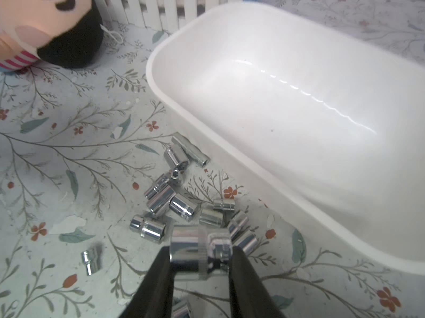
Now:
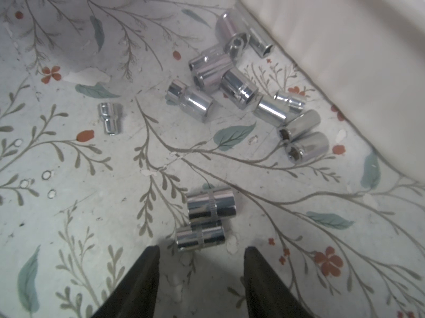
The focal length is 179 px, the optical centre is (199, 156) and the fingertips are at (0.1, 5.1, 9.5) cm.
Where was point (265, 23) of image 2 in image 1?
[196, 146]
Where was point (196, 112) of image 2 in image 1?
[153, 238]
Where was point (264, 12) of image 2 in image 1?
[193, 140]
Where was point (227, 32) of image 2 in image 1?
[172, 161]
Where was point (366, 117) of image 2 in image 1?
[282, 212]
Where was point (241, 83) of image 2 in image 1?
[184, 205]
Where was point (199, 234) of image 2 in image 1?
out of view
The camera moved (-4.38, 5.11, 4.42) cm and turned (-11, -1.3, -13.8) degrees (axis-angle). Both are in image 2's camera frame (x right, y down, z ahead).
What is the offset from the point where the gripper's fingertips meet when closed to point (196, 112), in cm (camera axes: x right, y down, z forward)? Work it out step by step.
Match in image 1: (153, 238)
Lens distortion: small, but non-square pixels can throw off triangulation
Depth ≈ 11.4 cm
Right of the camera ≈ -0.2 cm
Down from the camera ≈ -2.6 cm
From the fingertips = (right, down, depth) - fingertips = (-0.2, -2.6, 11.4) - (0.1, 5.1, 9.5) = (-0.3, -7.7, 1.9) cm
Between the fingers? no
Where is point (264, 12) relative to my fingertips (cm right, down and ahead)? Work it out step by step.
Match in image 1: (193, 140)
Lens distortion: small, but non-square pixels can throw off triangulation
Depth ≈ 13.5 cm
Right of the camera ≈ 4.9 cm
Down from the camera ≈ -10.1 cm
From the fingertips = (right, down, depth) - fingertips = (4.9, -10.1, 13.5) - (0.1, 5.1, 9.5) = (4.8, -15.2, 4.0) cm
Between the fingers? no
